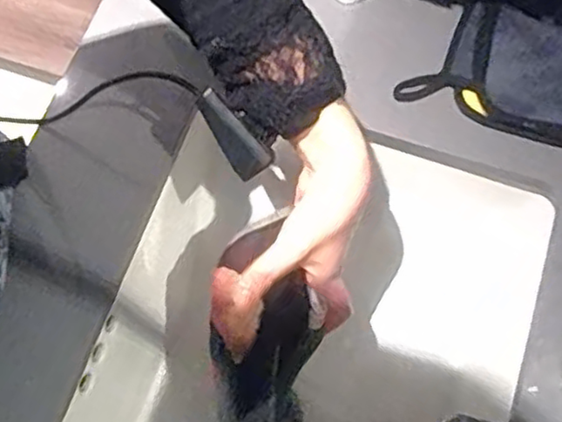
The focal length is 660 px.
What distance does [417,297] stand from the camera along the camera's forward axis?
0.665 metres

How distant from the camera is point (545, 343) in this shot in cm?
51.3

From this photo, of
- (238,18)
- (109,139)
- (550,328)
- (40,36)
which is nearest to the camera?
(238,18)

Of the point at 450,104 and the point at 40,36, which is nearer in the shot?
the point at 450,104

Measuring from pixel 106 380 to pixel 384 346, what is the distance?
0.276 m

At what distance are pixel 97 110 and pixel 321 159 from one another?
0.240m

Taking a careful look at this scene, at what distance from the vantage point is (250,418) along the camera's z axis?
1.540ft

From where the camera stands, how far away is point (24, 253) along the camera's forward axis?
0.533 m

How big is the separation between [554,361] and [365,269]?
21.7 centimetres

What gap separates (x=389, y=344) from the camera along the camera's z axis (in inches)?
26.28

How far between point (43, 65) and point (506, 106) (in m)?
1.327

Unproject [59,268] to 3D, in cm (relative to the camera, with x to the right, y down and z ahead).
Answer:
(-18.2, 4.7, 53.3)

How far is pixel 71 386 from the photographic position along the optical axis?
0.525m

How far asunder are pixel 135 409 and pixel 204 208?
0.690ft

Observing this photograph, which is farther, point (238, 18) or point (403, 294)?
point (403, 294)

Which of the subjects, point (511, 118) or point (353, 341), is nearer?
point (511, 118)

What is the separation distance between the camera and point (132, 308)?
589 mm

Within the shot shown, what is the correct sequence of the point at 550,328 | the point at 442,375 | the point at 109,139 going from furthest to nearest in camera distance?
the point at 442,375, the point at 109,139, the point at 550,328

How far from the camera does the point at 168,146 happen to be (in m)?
0.573

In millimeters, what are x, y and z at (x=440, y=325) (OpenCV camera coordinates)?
(158, 114, 658)

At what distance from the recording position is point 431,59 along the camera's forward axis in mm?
608

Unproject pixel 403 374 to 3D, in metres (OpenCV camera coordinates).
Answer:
(0.122, 0.163, 0.657)

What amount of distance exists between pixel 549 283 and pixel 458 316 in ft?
0.425
